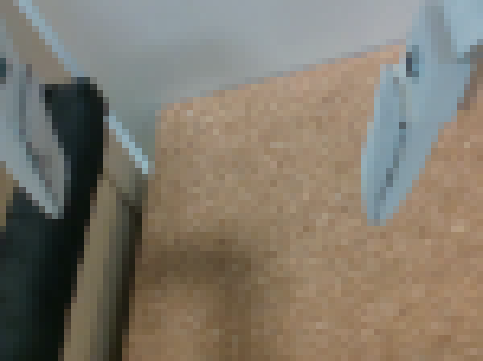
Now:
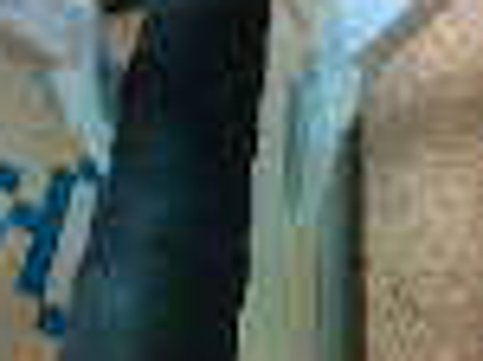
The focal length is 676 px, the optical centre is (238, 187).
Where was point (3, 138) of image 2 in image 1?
out of view
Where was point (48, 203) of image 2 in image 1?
out of view
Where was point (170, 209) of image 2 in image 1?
[23, 342]
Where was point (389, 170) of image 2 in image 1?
[150, 296]
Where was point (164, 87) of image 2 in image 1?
[25, 264]
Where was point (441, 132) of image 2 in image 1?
[189, 274]
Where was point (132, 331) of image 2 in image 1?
out of view
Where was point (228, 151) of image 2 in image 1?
[58, 307]
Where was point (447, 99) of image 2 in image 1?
[197, 251]
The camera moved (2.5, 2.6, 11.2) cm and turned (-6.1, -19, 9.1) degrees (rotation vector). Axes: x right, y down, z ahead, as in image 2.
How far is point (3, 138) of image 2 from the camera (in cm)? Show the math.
Match in image 1: out of view, so can't triangulate
Depth by eye ≈ 19.3 cm
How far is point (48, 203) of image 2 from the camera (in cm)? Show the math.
Match in image 1: out of view, so can't triangulate
Depth by eye ≈ 19.7 cm
